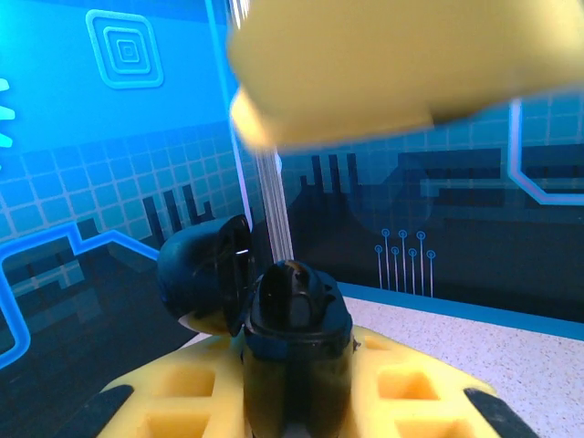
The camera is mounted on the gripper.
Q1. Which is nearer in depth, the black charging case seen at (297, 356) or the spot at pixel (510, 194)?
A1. The black charging case seen at (297, 356) is nearer the lens.

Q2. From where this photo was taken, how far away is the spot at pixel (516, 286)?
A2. Somewhere near 0.632m.

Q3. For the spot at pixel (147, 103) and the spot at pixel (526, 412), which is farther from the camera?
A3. The spot at pixel (147, 103), by depth.

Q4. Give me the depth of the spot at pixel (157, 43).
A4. Maybe 0.622m.

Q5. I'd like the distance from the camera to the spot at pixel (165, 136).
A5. About 0.644m from the camera.

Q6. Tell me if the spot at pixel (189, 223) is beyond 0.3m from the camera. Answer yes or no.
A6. Yes.

